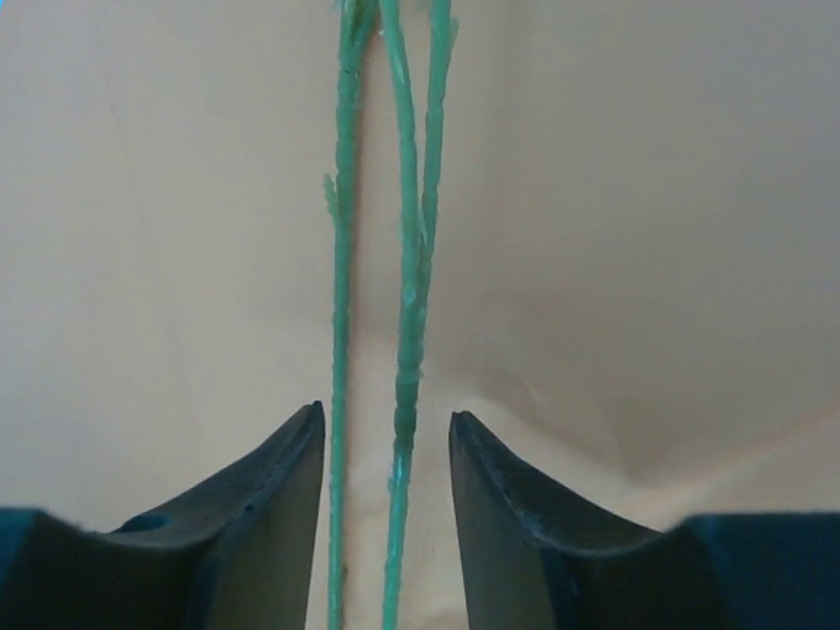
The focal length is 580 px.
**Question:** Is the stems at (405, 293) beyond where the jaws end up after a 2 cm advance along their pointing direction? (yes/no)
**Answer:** yes

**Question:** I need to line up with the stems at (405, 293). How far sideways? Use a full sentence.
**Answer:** Relative to the jaws, the side-to-side position of the stems at (405, 293) is 0.5 cm right.

